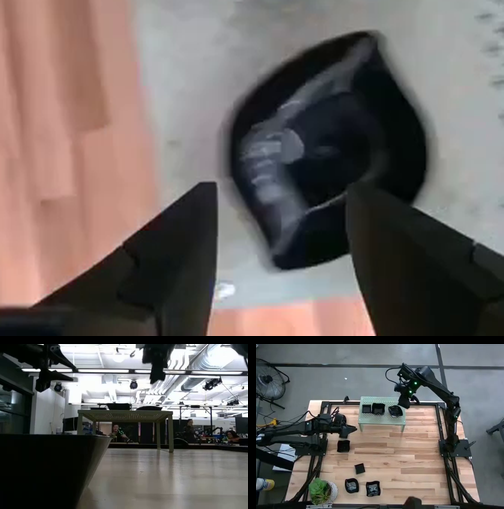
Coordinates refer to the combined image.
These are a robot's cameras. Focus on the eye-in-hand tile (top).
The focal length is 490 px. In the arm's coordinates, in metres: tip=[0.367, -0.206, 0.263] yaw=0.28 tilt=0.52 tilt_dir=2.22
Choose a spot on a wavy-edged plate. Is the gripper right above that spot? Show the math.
Wavy-edged plate: pixel (331, 147)
Going straight down, the gripper lands at: (317, 188)
Offset right in the image ≈ 0.006 m
Offset up in the image ≈ 0.018 m
Image right, in the arm's axes = (cos(yaw), sin(yaw)) = (cos(0.28), sin(0.28)) = (0.961, 0.276)
Image up, in the arm's axes = (-sin(yaw), cos(yaw)) = (-0.276, 0.961)
Move = offset right · image right + offset up · image up = 0.006 · (0.961, 0.276) + 0.018 · (-0.276, 0.961) = (0.001, 0.019) m
Target = tip + move = (0.367, -0.206) + (0.001, 0.019) = (0.368, -0.187) m
Distance to move = √(0.001² + 0.019²) = 0.019 m
Lined up (within 0.02 m)? 0.019 < 0.02, so yes
